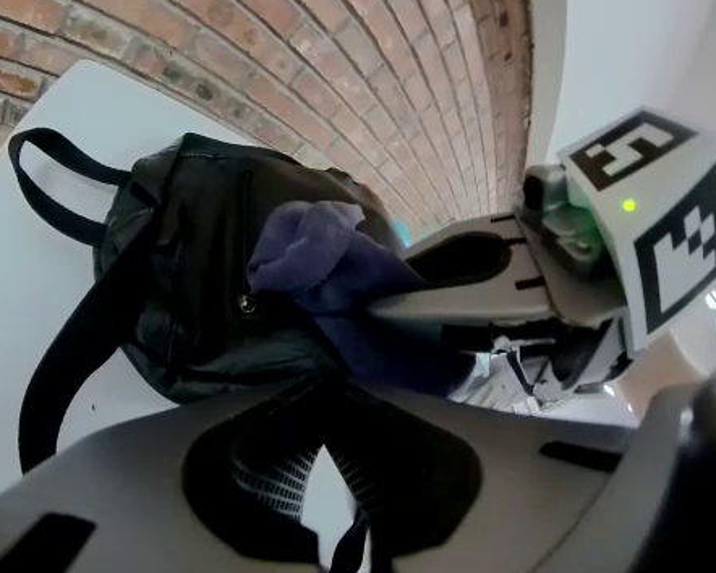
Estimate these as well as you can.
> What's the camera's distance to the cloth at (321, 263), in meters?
0.126 m.
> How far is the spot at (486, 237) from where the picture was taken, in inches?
5.7 in.
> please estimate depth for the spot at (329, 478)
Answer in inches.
8.0 in.
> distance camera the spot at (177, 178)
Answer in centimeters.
16.7 cm.
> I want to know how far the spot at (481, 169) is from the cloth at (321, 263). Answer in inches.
42.6 in.
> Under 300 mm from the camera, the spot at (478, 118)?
No.
